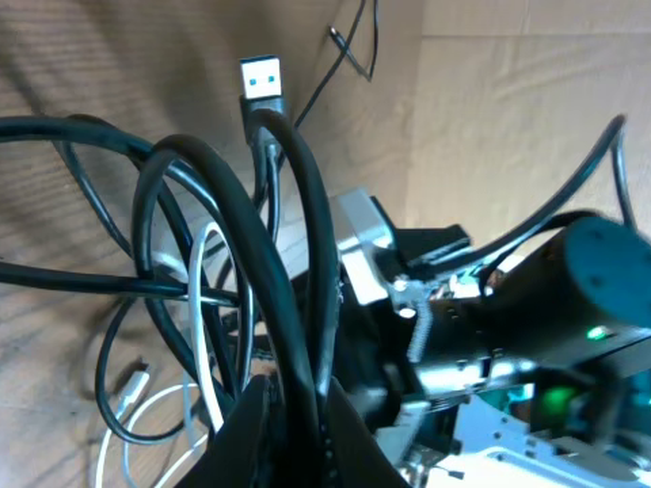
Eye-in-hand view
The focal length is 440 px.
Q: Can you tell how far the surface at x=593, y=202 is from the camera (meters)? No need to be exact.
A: 0.81 m.
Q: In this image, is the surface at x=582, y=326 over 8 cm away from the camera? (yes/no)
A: Yes.
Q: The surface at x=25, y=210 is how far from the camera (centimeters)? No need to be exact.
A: 17 cm.
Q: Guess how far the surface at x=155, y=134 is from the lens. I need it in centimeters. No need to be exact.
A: 23 cm.
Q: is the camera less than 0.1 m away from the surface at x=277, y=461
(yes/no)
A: Yes.
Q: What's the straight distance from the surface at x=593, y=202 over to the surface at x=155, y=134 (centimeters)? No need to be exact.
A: 81 cm.
